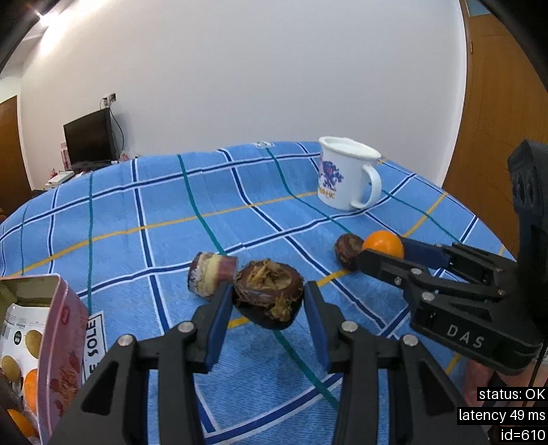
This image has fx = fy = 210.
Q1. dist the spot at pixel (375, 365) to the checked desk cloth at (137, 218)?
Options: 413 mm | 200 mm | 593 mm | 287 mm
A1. 287 mm

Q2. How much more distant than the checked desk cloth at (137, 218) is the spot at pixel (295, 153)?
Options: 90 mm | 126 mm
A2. 126 mm

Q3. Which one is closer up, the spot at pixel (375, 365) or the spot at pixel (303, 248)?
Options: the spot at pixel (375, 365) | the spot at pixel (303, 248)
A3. the spot at pixel (375, 365)

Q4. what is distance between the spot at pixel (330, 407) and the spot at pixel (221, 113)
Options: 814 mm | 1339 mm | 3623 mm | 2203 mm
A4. 1339 mm

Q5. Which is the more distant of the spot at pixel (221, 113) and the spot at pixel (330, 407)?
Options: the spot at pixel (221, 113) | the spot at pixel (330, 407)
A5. the spot at pixel (221, 113)

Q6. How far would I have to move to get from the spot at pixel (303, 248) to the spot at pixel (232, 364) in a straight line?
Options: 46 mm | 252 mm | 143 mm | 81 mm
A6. 143 mm

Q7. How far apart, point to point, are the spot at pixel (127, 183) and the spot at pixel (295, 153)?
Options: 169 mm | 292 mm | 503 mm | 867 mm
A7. 292 mm

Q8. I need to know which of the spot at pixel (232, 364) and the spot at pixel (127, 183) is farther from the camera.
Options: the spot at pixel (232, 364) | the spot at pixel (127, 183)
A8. the spot at pixel (127, 183)

